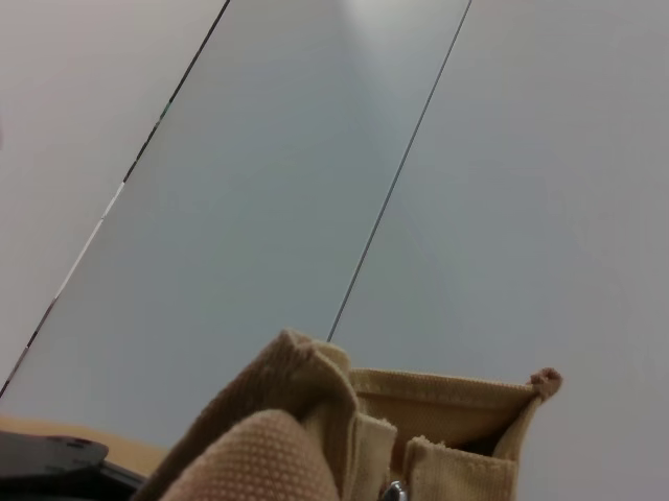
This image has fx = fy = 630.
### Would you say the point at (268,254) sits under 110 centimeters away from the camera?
Yes

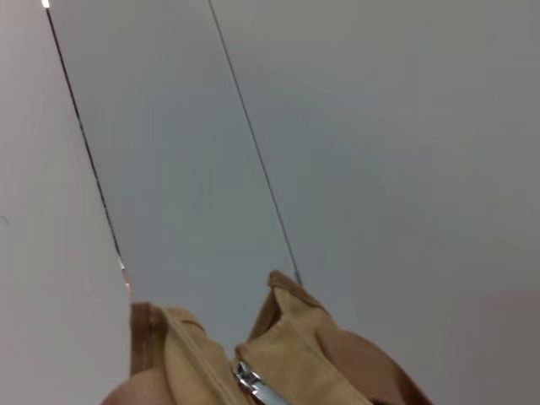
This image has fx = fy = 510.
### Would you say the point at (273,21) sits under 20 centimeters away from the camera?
No

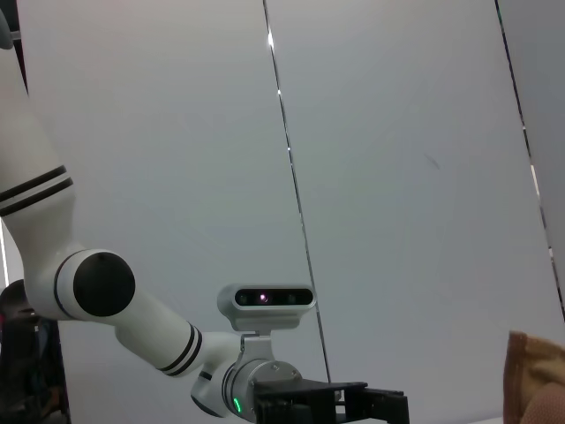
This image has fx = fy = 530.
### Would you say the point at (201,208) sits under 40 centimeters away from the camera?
No

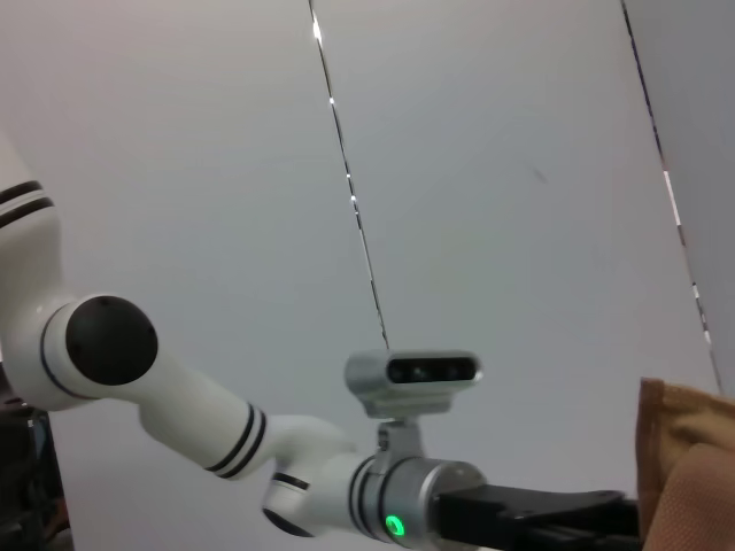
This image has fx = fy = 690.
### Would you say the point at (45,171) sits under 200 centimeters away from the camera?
Yes

